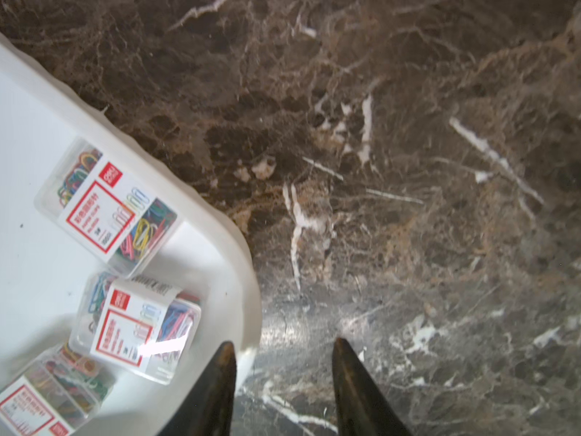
Input: Starting from the centre of the picture, which direction leads toward the large shallow white plastic tray @ column 12, row 117, right or left?
Output: left
Input: To make more packing room between the gripper and the label @ column 20, row 406, which direction should the label @ column 20, row 406 be pushed, as seen from the camera, right or left?
Output: left
Input: If the gripper slid straight sideways into the label @ column 20, row 406, which side of the label @ column 20, row 406, as the camera sees it, would take the hit, left or right?
Output: right
